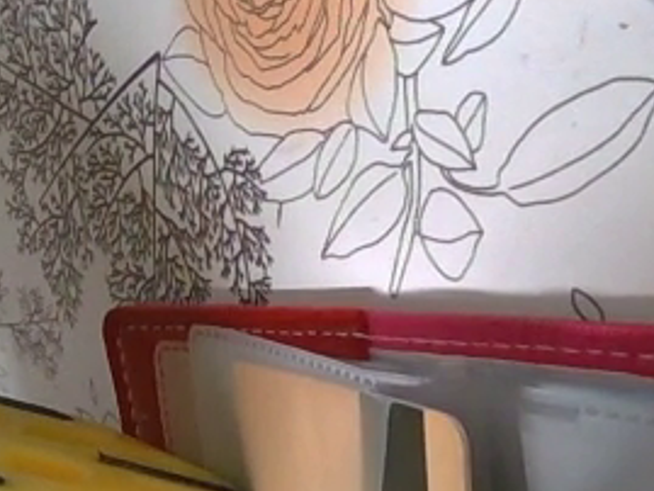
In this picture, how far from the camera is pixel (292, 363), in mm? Approx. 121 millimetres
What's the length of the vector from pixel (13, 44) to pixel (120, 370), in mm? Approx. 62 millimetres
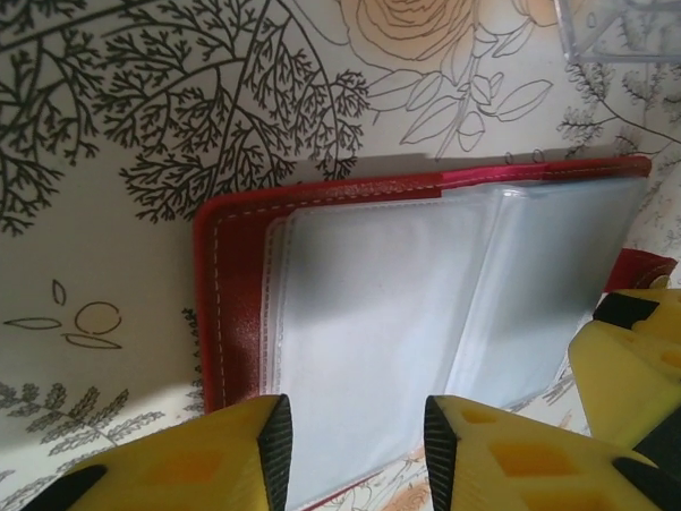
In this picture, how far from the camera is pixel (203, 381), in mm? Approx. 97 millimetres
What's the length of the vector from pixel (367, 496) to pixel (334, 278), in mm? Approx. 111 millimetres
